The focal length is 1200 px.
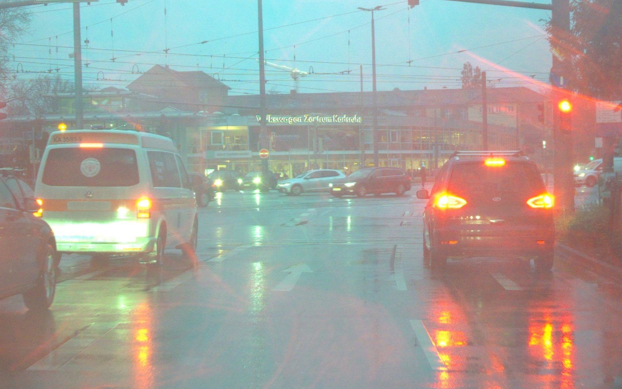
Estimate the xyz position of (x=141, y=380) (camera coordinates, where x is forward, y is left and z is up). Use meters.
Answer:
(17.53, 2.47, -2.69)

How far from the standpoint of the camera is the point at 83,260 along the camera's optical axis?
17.5m

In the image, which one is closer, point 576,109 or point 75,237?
point 75,237

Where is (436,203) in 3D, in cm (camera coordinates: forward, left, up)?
(1751, -183, -13)

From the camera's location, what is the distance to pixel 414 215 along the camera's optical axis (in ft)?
57.4

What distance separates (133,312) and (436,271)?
176 inches

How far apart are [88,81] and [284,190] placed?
136ft

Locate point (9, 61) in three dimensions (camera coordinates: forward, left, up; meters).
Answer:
(28.17, 7.07, 3.10)

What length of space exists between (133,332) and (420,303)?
4202 mm

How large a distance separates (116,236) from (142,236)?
0.39 metres

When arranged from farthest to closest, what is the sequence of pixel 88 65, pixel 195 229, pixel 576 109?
pixel 88 65 > pixel 576 109 > pixel 195 229

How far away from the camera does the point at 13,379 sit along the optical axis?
9.18m

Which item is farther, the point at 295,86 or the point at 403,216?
the point at 295,86

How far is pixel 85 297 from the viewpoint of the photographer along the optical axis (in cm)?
1761

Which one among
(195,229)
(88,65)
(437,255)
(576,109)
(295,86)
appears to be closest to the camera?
(437,255)

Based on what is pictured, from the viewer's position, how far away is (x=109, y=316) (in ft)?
57.8

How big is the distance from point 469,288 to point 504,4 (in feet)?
42.1

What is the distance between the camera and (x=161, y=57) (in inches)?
1126

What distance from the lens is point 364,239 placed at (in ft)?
57.4

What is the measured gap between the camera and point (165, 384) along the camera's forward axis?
1755 cm

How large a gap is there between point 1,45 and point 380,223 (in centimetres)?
1396

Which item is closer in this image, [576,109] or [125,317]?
[125,317]

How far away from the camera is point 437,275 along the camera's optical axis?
1759 centimetres
